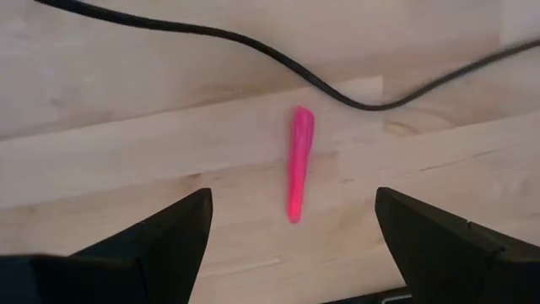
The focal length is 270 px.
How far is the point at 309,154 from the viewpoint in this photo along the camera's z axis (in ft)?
0.629

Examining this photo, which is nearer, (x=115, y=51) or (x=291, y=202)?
(x=115, y=51)

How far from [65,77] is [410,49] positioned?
215 mm

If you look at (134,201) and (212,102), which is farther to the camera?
(134,201)

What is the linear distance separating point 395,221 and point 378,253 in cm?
16.5

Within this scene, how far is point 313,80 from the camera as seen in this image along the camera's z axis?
0.575ft

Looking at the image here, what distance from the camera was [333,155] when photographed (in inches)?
7.79

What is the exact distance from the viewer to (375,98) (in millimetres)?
185

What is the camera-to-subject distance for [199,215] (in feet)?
0.292

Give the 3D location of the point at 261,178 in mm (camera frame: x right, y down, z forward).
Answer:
(-8, 17, 199)

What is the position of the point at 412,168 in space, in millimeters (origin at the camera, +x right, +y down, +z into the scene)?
(107, 11, 208)

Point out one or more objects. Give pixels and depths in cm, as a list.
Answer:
- pink marker [300, 160]: 18.9 cm

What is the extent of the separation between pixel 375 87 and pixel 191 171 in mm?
138

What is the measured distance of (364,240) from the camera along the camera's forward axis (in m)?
0.230

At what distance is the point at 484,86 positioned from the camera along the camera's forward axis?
7.43 inches

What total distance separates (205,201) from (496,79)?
0.213m

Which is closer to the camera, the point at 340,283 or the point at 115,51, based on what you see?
the point at 115,51

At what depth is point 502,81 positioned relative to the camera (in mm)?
189
